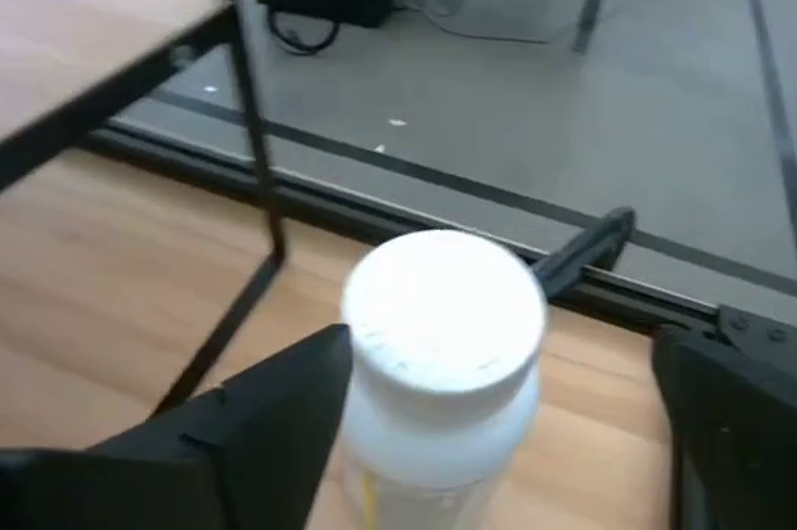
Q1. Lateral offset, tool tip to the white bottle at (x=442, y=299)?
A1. left 1.6 cm

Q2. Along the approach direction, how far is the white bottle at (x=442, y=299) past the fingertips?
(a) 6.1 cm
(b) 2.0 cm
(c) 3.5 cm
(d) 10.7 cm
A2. b

